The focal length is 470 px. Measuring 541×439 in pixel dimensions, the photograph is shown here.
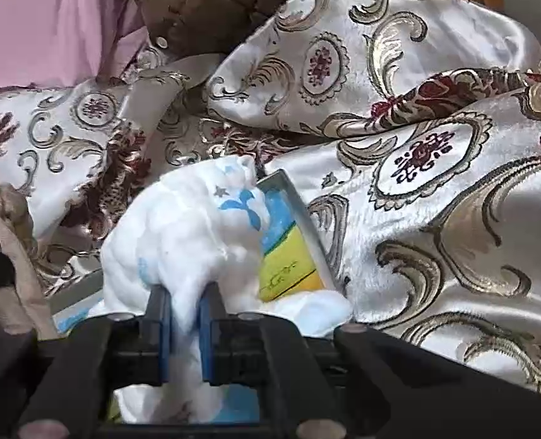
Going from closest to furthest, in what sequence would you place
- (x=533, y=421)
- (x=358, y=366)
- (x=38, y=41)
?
1. (x=533, y=421)
2. (x=358, y=366)
3. (x=38, y=41)

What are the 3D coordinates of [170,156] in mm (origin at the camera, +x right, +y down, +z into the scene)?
(-128, -82, 590)

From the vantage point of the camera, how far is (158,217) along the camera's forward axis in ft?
0.444

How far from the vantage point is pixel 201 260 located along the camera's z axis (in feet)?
0.421

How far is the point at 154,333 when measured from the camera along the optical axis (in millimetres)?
98

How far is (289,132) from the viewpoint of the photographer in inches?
18.35

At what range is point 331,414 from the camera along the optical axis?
0.064 m

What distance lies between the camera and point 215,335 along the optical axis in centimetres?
10.0

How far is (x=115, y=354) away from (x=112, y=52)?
980 mm

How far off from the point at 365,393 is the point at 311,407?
0.014m

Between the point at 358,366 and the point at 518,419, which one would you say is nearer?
the point at 518,419

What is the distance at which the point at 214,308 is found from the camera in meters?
0.113

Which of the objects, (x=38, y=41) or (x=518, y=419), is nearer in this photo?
(x=518, y=419)

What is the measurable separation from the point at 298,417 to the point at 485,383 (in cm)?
3.3

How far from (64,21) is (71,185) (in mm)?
510

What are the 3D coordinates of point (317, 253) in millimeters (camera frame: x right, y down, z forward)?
(33, 23, 320)

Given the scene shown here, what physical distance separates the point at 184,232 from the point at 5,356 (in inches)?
2.66

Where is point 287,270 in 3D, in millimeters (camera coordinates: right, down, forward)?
(12, 36, 329)

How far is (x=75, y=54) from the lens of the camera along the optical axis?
0.866 m

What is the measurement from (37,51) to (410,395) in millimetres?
993

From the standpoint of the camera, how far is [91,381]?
2.67 inches

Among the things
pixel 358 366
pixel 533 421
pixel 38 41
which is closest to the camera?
pixel 533 421
